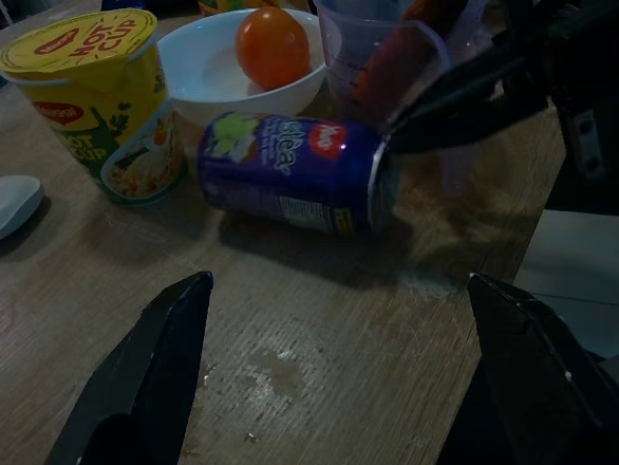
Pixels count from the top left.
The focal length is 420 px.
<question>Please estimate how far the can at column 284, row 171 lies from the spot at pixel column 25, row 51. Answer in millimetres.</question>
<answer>172 mm</answer>
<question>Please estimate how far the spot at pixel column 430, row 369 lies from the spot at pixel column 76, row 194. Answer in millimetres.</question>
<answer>281 mm</answer>
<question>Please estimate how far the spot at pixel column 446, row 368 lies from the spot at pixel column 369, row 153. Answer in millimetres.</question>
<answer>118 mm</answer>
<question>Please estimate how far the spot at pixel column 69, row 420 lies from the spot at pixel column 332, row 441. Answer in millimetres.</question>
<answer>148 mm</answer>
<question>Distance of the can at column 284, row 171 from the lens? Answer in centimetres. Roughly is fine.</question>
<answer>24 cm</answer>
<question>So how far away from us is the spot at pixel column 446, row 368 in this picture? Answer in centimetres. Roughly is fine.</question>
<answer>20 cm</answer>
